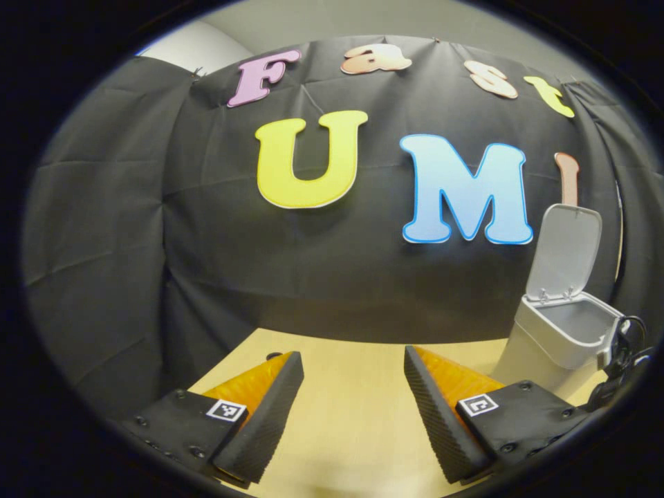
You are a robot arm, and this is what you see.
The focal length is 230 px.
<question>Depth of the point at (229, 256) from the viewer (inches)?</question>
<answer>Approximately 26.4 in.</answer>
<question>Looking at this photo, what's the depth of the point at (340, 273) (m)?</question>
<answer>Approximately 0.596 m.</answer>
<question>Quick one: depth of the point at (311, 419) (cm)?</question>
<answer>Approximately 33.4 cm.</answer>
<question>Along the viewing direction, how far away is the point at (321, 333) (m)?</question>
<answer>Approximately 0.647 m.</answer>
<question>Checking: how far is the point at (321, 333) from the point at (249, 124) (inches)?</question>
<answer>Approximately 32.2 in.</answer>
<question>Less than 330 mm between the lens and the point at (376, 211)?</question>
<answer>No.</answer>
